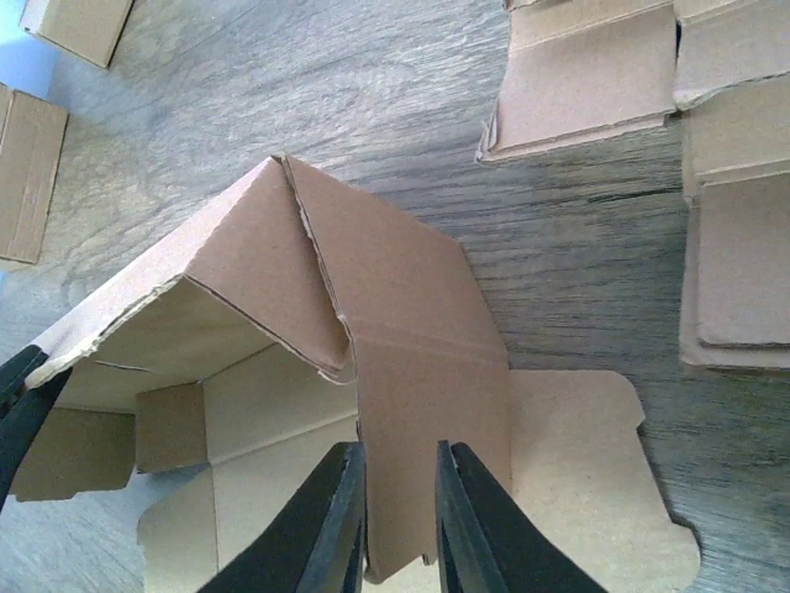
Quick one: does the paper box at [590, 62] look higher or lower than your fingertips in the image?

In the image, the paper box at [590, 62] appears higher than the fingertips.

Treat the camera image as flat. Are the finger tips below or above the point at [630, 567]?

The finger tips appear above the point at [630, 567] in the camera image.

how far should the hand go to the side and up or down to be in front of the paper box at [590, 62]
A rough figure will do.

6 centimeters to the right and 7 centimeters up should do it.

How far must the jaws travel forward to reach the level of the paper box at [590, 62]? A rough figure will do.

Something like 10 centimeters.

